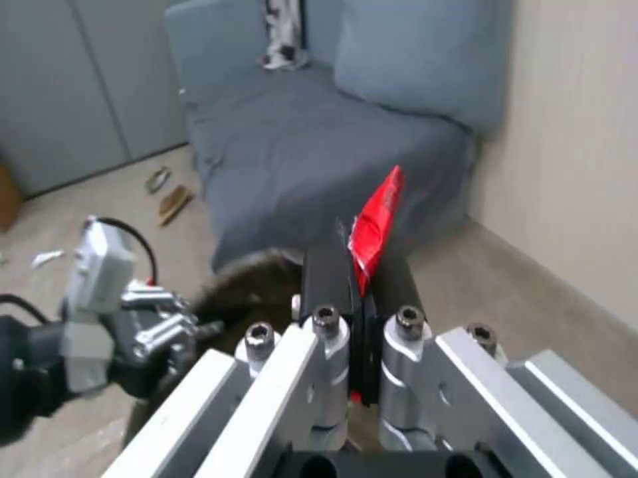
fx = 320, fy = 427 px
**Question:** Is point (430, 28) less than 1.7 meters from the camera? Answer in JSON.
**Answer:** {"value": true}

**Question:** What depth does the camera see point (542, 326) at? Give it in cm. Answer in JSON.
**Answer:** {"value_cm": 77.5}

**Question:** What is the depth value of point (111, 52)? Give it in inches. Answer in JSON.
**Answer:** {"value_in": 67.4}

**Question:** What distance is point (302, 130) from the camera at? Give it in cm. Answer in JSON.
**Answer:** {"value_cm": 102.0}

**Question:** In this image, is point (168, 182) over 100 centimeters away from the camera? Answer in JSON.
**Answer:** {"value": true}

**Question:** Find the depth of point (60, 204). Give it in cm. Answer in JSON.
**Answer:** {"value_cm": 170.9}

